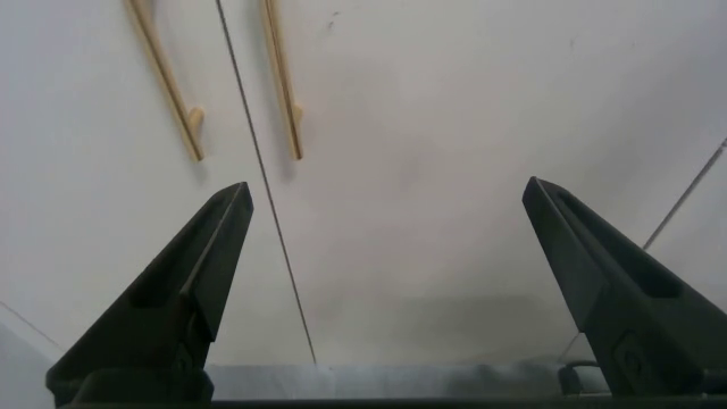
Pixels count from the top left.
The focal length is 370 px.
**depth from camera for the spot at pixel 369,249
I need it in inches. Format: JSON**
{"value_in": 14.8}

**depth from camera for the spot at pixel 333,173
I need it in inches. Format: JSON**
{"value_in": 12.0}

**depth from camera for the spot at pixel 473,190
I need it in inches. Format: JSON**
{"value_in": 12.5}

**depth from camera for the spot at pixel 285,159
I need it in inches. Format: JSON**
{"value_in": 11.6}

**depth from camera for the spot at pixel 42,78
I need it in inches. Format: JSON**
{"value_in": 9.8}

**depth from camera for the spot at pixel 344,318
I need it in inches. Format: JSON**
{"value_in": 19.0}

